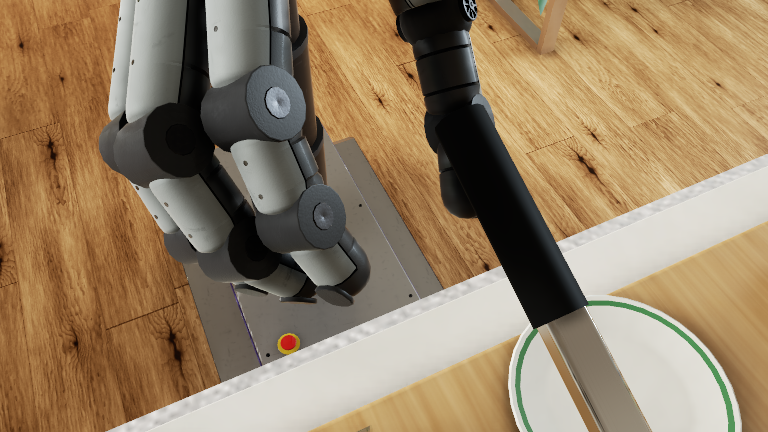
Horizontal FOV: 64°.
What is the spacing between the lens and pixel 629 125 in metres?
2.079

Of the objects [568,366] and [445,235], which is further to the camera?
[445,235]

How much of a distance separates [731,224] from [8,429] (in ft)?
5.163

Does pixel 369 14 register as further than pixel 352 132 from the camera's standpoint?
Yes

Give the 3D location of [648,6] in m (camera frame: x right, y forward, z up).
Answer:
(1.065, 2.477, 0.844)

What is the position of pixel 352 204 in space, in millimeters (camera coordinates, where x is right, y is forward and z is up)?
(-78, 1515, 28)

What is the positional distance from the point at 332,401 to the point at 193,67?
0.452m

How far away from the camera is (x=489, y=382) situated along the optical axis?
596mm

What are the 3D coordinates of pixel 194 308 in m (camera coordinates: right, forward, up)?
(-0.509, 1.653, -0.249)

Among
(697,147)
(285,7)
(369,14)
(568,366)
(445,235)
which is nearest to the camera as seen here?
(285,7)

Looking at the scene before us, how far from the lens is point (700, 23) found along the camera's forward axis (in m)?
2.415

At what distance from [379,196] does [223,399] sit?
1.089 m

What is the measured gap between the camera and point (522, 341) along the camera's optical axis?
60.3 centimetres

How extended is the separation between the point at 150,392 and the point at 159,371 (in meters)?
0.055

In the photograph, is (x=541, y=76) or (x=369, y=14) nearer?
(x=541, y=76)

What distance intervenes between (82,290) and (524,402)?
1.466 metres

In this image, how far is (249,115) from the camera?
20.8 centimetres

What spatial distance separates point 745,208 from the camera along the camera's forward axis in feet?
2.506

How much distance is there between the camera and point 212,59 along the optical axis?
0.720 feet

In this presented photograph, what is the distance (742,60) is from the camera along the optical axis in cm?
228.5

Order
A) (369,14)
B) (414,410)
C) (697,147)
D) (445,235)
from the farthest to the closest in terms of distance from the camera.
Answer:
1. (369,14)
2. (697,147)
3. (445,235)
4. (414,410)

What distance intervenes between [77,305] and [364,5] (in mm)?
1542

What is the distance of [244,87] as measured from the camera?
0.682 ft
